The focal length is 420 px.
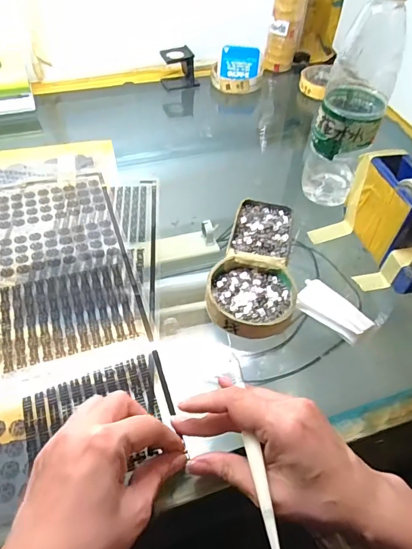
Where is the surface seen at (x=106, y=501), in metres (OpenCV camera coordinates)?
(-0.054, 0.123, 0.223)

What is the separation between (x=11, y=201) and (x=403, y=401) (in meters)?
0.45

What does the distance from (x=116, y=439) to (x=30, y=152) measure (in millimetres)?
428

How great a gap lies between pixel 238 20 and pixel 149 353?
0.64 m

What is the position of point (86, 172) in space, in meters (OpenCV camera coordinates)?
(-0.148, -0.126, 0.516)

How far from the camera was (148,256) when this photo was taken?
42.5 centimetres

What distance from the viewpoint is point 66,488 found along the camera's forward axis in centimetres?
22.1

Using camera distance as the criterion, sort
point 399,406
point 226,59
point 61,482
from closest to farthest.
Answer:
point 61,482
point 399,406
point 226,59

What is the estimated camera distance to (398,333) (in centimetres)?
65.0

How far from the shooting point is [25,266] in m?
0.41

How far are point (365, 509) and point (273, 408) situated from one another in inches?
3.18

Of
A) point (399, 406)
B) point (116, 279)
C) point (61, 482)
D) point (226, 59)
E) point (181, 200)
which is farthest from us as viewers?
point (181, 200)

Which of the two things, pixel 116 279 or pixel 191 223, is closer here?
pixel 116 279

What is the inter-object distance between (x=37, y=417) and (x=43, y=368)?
0.04 metres

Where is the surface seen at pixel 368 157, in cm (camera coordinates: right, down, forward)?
(16.4, -11.8, 42.4)

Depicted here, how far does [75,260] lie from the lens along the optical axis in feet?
1.36

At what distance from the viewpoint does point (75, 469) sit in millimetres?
225

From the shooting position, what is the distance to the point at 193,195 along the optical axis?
0.80 m

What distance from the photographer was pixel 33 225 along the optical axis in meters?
0.45

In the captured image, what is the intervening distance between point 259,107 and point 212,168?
0.484ft

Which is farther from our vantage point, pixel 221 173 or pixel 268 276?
pixel 221 173

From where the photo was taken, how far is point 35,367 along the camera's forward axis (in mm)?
334

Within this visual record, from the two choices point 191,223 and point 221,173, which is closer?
point 191,223
